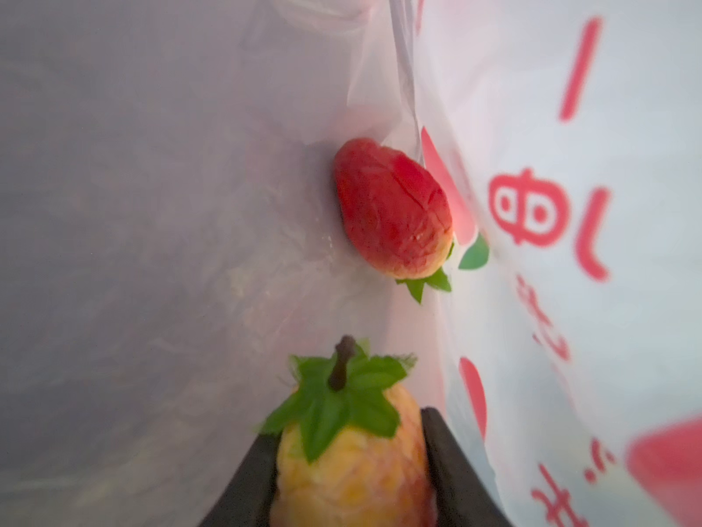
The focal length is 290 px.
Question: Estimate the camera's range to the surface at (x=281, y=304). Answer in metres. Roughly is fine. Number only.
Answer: 0.13

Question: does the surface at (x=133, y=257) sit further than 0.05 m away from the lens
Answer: Yes.

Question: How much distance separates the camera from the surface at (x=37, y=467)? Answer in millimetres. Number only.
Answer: 74

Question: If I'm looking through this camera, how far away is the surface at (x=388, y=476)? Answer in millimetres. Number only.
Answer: 63

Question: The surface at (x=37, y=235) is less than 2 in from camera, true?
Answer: No.

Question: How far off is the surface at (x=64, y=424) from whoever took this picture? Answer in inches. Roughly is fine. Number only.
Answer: 3

